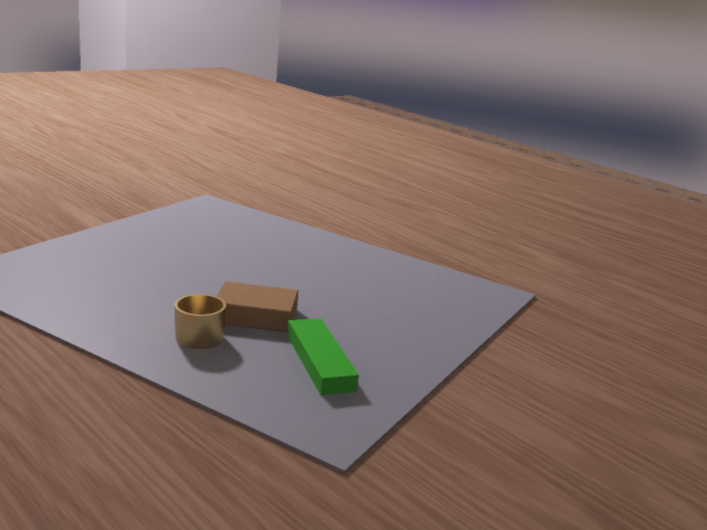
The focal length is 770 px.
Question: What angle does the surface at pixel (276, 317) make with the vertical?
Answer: ~0°

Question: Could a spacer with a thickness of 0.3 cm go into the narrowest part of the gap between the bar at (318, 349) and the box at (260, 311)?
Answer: Yes

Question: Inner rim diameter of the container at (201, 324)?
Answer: ~3.4 cm

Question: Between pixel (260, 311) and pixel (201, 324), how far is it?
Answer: ~5.8 cm

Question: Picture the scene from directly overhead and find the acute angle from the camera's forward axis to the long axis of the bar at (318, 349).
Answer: ~22°

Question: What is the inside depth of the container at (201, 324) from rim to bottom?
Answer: ~2.5 cm

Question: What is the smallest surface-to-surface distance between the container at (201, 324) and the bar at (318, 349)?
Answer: ~5.0 cm

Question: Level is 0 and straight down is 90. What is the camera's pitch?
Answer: ~22°

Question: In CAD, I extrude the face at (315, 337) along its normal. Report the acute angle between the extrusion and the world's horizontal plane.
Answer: ~90°

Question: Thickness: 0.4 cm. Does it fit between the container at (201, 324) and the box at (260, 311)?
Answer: Yes

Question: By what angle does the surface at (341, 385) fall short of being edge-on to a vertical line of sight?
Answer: ~0°

